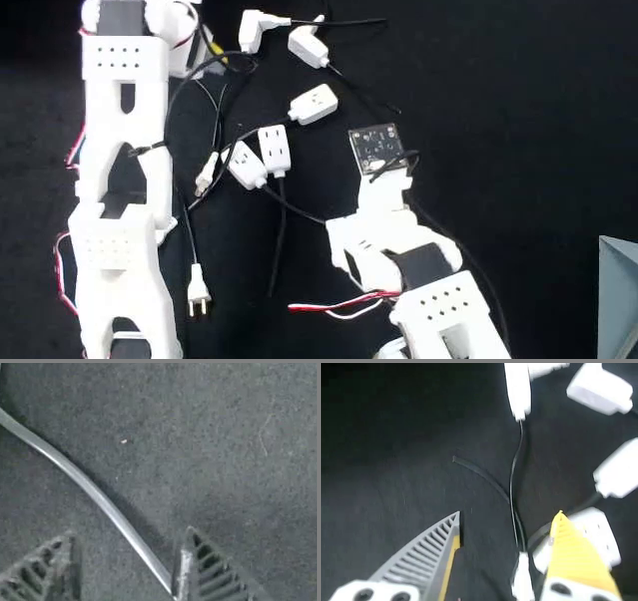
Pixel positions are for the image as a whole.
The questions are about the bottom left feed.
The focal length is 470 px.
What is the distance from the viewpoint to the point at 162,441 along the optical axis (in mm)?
173

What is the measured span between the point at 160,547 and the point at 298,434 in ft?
0.208

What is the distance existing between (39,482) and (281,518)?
0.089 m

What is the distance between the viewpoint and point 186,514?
0.563ft

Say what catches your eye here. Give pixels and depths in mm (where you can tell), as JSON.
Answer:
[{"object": "thin black cord", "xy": [49, 453]}, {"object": "black cloth", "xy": [284, 399], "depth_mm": 173}]

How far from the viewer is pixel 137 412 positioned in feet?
0.569

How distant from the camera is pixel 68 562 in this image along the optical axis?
11.5 cm

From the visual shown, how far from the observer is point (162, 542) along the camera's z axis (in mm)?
171

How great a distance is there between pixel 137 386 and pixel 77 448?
0.032 metres

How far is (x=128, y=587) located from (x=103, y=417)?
0.063 meters

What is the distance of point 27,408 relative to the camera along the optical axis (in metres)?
0.174

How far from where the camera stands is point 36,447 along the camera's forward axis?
0.565 feet

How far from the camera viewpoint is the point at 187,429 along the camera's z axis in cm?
17.3

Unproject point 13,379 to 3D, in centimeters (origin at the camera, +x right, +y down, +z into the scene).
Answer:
(-5.5, -3.9, 17.5)

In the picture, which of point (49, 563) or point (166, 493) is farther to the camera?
point (166, 493)

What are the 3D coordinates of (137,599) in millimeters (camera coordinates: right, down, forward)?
(-8, 43, 170)

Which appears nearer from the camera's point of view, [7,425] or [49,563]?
[49,563]
